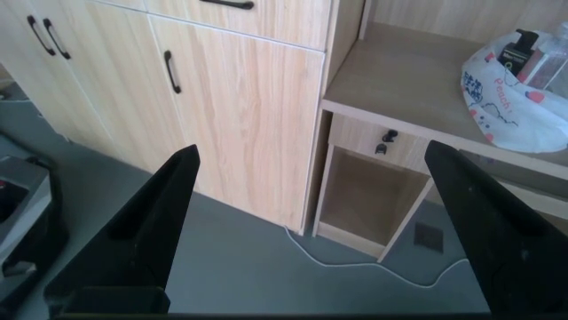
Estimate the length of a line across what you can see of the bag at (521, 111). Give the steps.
True size ≈ 25.7 cm
Edges: (477, 51), (550, 151)
Size in the image = √((550 - 477)² + (151 - 51)²) = 124 px
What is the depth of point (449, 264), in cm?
108.0
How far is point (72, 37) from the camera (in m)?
0.821
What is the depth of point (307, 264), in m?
1.068
